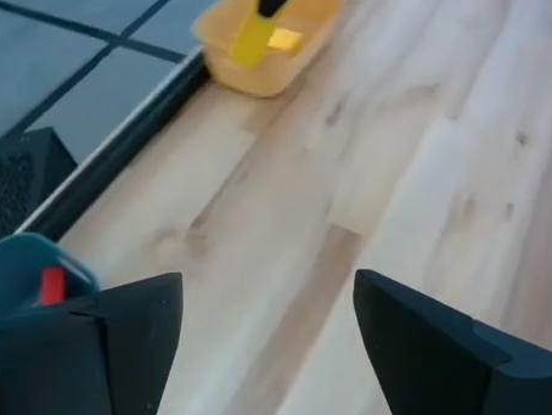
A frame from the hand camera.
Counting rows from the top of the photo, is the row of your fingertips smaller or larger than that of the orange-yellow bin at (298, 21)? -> Larger
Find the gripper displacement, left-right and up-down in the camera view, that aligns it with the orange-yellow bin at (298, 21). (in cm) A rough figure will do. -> Right by 6 centimetres; up by 11 centimetres
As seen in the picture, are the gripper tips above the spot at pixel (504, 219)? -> No
